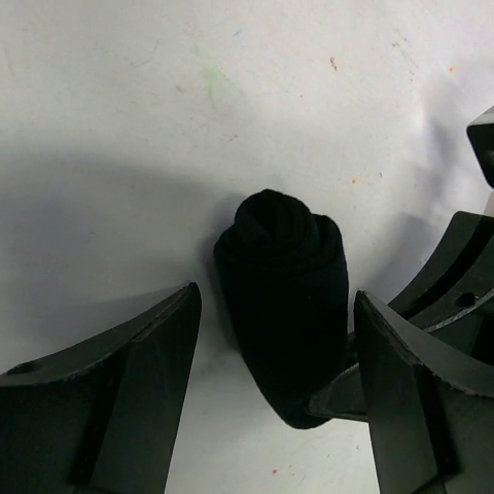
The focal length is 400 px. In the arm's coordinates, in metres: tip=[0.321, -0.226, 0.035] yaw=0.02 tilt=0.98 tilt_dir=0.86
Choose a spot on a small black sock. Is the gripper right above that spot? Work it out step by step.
Small black sock: at (280, 259)
Where the gripper would land: (275, 297)
Gap right in the image ~ 0.001 m
Gap up in the image ~ 0.015 m
Image right, in the arm's axes = (cos(yaw), sin(yaw)) = (cos(0.02), sin(0.02)) = (1.000, 0.020)
Image up, in the arm's axes = (-sin(yaw), cos(yaw)) = (-0.020, 1.000)
Move = gap right * image right + gap up * image up = 0.001 * (1.000, 0.020) + 0.015 * (-0.020, 1.000) = (0.001, 0.015) m
New position = tip + move = (0.321, -0.226) + (0.001, 0.015) = (0.322, -0.211) m
Length of the move = sqrt(0.001**2 + 0.015**2) = 0.015 m
Lined up (within 0.02 m)? 0.015 < 0.02, so yes
